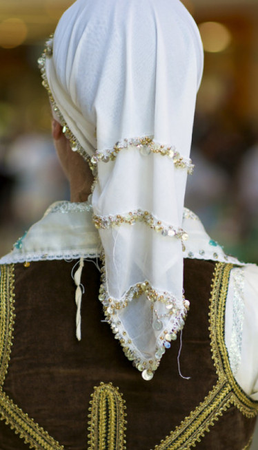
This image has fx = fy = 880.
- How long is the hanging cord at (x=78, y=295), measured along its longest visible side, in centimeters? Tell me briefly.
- Somewhere around 10.0 cm.
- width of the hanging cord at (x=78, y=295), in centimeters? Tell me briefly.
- Around 0.7 cm, I'd say.
